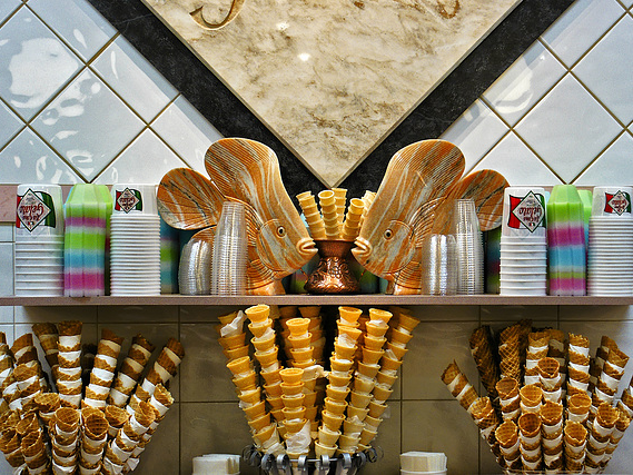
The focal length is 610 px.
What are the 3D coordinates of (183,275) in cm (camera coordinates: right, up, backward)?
(-31, -9, -142)

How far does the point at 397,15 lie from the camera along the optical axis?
1.59 meters

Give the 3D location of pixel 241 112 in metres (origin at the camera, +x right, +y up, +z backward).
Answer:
(-0.20, 0.33, -1.60)

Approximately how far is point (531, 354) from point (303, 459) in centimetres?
57

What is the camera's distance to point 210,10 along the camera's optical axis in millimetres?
1583

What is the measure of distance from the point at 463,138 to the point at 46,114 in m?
1.10

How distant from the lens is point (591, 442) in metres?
1.31

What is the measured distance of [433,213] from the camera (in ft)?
4.76

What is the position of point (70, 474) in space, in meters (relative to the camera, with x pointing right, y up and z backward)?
(-0.53, -0.51, -1.30)

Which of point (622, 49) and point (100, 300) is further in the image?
point (622, 49)

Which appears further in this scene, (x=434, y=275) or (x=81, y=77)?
(x=81, y=77)

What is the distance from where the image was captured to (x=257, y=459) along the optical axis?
4.58ft

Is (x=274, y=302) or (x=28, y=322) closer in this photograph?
(x=274, y=302)

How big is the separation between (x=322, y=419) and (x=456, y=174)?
660mm

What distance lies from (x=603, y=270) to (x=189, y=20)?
3.93ft

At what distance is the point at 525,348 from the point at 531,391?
0.63ft

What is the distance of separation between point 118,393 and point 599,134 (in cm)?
139

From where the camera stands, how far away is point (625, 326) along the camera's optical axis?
63.0 inches

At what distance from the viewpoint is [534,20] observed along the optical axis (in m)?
1.60

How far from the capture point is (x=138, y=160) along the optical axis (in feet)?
5.24

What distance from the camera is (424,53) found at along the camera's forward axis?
159 centimetres
